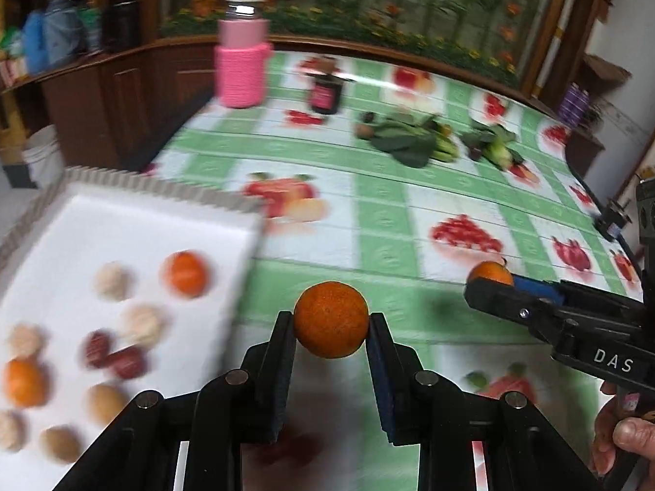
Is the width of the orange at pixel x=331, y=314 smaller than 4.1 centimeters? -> Yes.
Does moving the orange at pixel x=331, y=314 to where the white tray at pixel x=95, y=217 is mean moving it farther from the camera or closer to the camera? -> Farther.
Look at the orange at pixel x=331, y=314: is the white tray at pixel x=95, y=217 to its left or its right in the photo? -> Left.
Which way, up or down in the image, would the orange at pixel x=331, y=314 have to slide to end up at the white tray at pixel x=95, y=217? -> Up.
